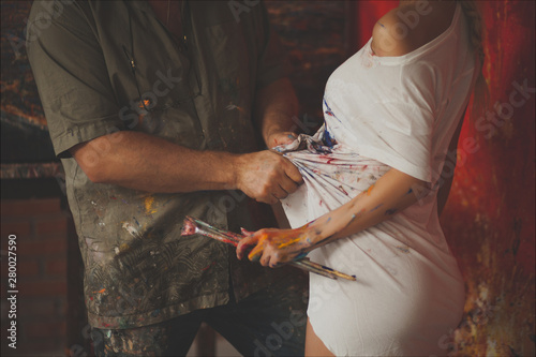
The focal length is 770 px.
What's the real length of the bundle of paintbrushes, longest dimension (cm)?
27.0
